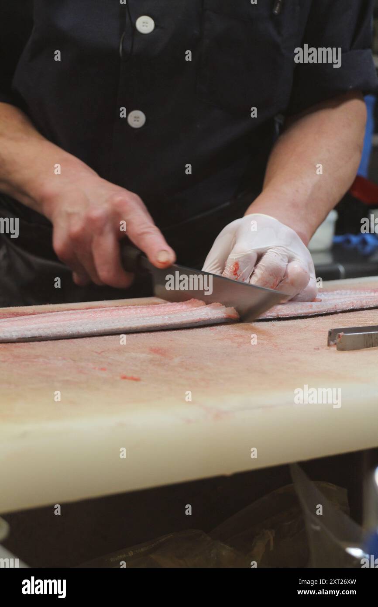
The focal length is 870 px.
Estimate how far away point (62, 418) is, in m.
0.64
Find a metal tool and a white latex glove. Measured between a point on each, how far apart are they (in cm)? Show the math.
Metal tool: pixel (204, 286), depth ≈ 89.1 cm
White latex glove: pixel (264, 256), depth ≈ 95.7 cm
Offset in the image plane ≈ 7.5 cm
Depth offset = 95.7 − 89.1 = 6.6 cm
Total distance = √(offset in the image plane² + depth offset²) = √(7.5² + 6.6²) = 10.0 cm
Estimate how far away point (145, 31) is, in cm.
107.2
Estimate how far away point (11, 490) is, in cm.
62.5
